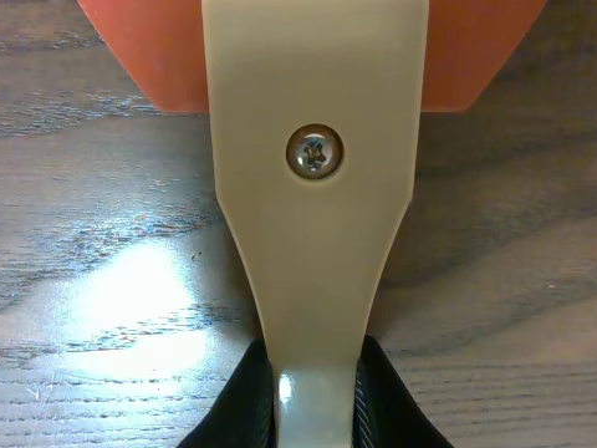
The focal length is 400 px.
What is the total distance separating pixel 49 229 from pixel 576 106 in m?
0.114

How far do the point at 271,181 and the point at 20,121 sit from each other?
0.172ft

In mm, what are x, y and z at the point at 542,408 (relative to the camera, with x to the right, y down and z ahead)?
(67, 50, 108)

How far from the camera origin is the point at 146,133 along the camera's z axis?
81mm

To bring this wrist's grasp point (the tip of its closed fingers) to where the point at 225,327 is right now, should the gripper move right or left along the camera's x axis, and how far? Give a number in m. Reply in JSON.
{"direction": "left", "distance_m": 0.019}

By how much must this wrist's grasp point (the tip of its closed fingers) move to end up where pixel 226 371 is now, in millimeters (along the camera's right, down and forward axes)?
(-20, 2, 5)

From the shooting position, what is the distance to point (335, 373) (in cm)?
8.3

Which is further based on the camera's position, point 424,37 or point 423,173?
point 423,173

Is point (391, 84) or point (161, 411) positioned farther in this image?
point (161, 411)

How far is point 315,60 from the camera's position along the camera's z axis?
61mm

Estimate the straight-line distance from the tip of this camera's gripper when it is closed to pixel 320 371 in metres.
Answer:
0.013

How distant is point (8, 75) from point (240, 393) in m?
0.073

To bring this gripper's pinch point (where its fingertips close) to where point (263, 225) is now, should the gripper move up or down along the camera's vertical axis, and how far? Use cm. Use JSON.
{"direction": "up", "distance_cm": 3.4}

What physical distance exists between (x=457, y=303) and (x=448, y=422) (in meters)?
0.037

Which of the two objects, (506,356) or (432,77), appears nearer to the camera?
(432,77)

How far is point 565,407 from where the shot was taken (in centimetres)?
10.8

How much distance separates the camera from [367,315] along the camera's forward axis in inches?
3.08

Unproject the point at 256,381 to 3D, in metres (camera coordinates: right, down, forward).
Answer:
(-0.008, 0.030, 0.076)

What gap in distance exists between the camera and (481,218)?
3.50 inches

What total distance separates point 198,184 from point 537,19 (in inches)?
2.93

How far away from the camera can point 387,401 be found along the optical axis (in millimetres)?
68

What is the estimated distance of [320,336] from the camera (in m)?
0.079

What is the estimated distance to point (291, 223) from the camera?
0.070 meters

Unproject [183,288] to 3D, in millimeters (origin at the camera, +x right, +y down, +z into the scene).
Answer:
(-26, 14, 92)
